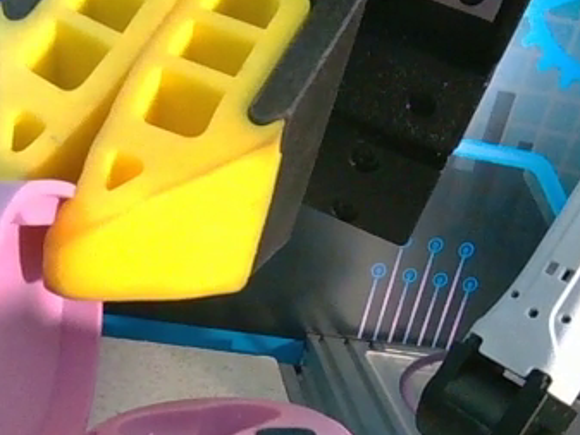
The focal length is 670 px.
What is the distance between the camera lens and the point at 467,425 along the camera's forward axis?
408mm

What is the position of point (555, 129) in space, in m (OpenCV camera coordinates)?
(0.272, -0.088, 0.732)

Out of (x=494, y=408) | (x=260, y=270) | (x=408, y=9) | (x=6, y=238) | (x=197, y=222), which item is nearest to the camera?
(x=6, y=238)

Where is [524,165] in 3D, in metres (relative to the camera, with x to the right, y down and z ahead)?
(0.244, -0.052, 0.738)

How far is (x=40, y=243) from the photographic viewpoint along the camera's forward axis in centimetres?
8.5

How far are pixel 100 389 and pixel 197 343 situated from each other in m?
0.16

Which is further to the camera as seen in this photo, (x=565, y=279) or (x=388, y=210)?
(x=565, y=279)

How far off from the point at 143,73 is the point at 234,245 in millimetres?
29

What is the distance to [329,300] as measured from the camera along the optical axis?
0.74 metres

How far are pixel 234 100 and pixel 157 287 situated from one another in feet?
0.10

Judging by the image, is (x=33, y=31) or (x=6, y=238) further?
(x=33, y=31)

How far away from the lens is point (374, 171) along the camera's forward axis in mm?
157

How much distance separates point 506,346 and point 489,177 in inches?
13.85

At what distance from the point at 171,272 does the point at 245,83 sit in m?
0.03

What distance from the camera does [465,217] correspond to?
74.5 centimetres

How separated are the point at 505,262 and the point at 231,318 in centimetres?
31.2

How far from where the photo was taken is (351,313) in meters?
0.76

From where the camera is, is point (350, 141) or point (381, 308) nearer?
point (350, 141)

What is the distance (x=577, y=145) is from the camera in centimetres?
74.2

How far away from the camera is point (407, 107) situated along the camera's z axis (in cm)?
14.9

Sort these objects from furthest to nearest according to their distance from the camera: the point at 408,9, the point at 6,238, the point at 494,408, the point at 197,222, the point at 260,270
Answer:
the point at 260,270, the point at 494,408, the point at 408,9, the point at 197,222, the point at 6,238

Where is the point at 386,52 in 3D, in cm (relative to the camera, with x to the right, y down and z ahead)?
(2.0, -3.4, 14.7)

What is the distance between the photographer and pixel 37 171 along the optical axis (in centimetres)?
9.1
